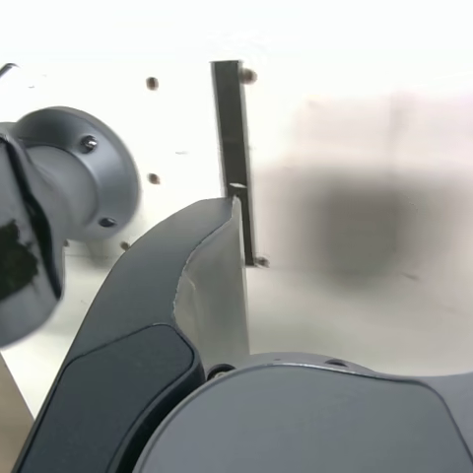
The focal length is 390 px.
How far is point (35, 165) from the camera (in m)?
0.233
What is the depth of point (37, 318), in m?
0.220
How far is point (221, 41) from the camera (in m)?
0.229
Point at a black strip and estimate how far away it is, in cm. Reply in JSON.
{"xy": [226, 71], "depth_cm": 23.7}
